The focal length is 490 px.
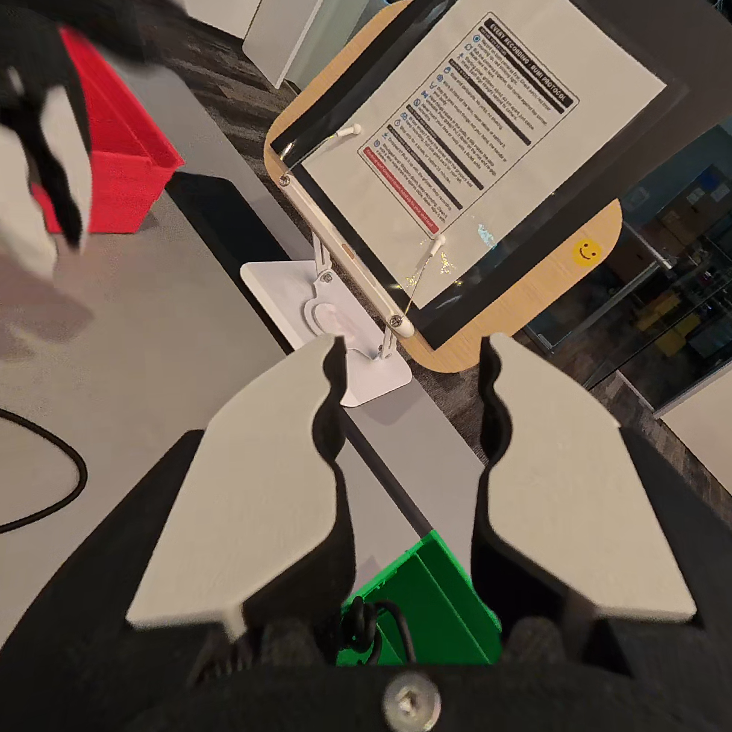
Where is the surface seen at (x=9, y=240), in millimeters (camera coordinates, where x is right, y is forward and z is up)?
(-183, 278, 66)

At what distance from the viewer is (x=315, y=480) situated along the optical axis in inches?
3.29

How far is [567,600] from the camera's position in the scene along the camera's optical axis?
0.061 meters

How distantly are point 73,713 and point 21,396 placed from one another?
0.384 metres

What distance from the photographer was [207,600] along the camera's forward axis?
0.067m

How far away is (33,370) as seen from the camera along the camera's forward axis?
396 millimetres

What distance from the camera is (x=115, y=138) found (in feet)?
1.758

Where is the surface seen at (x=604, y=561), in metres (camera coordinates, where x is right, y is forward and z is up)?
(0.034, 0.065, -0.028)

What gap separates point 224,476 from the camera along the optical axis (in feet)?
0.283

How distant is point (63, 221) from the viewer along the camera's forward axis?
0.322 m

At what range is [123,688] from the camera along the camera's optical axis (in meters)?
0.059

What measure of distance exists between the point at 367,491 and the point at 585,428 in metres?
0.425

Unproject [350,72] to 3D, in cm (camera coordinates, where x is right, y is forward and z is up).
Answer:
(-1.0, 50.2, 30.2)

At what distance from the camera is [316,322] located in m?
0.612
